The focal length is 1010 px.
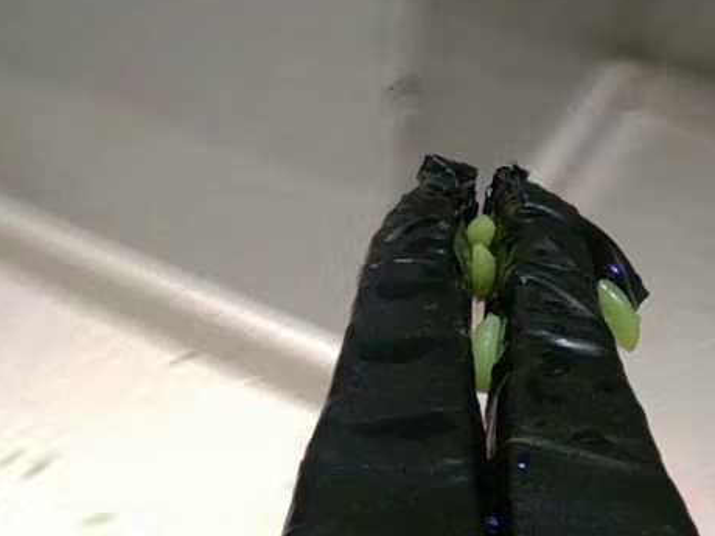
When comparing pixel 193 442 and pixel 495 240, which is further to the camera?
pixel 193 442

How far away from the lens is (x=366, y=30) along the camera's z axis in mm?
432

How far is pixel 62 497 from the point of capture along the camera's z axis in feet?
1.708

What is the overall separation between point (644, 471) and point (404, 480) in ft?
0.070

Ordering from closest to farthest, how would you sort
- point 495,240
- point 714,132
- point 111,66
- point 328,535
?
1. point 328,535
2. point 495,240
3. point 111,66
4. point 714,132

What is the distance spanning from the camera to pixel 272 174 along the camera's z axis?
1.656 ft

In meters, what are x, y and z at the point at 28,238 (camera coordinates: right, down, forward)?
(-0.203, -0.019, 0.627)

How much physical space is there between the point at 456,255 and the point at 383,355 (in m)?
0.024

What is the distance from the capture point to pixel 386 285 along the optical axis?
12.1 centimetres

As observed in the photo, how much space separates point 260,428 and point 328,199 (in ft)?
0.465

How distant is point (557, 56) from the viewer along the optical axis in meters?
0.642

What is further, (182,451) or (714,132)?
(714,132)

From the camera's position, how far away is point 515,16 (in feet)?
1.746

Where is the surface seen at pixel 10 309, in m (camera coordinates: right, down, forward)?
(-0.214, 0.025, 0.623)

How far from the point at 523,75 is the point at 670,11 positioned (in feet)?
0.932

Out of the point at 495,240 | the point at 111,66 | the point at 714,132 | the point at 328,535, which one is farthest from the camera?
the point at 714,132

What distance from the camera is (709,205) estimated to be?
0.731 metres

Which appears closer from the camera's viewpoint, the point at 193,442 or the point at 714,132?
the point at 193,442

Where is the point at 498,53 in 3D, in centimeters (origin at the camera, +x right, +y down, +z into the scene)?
(7.4, -11.3, 53.2)

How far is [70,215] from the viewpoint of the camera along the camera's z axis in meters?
0.612

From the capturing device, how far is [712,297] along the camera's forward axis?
25.85 inches

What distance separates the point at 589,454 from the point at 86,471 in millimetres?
481

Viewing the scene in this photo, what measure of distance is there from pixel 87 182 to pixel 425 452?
20.69 inches
